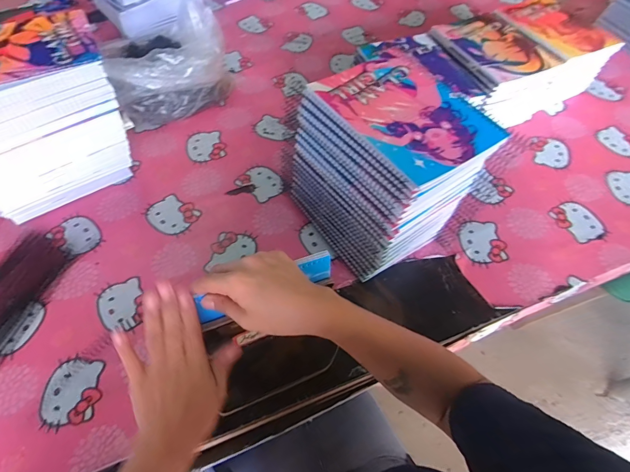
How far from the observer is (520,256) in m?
0.65

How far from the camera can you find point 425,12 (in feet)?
3.48

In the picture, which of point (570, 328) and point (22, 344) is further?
point (570, 328)

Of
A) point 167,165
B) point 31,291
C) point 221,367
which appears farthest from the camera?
point 167,165

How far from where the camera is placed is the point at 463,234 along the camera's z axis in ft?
2.17

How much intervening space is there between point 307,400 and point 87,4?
3.685 ft

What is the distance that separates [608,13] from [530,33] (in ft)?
1.32

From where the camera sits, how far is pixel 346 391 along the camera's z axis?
0.52m

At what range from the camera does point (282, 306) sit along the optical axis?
36.1 centimetres

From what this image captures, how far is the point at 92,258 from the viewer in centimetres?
57.3

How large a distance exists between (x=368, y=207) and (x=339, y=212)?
69mm

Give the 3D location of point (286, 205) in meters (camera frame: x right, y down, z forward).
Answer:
(-0.052, -0.053, 0.659)

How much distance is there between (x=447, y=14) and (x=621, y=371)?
161.8 centimetres

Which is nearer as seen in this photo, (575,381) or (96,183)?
(96,183)

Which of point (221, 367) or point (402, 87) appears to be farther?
point (402, 87)

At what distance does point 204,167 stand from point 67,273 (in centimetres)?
29.0

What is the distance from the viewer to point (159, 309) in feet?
1.21

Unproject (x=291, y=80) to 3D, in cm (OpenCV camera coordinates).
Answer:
(-5.5, -35.5, 86.4)

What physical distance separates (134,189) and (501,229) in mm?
644

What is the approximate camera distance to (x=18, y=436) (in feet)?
1.43

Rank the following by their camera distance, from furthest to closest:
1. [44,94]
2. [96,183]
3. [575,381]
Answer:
1. [575,381]
2. [96,183]
3. [44,94]

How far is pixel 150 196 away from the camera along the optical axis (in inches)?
25.49

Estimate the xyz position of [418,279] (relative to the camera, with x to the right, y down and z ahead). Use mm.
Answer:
(156, 66, 596)
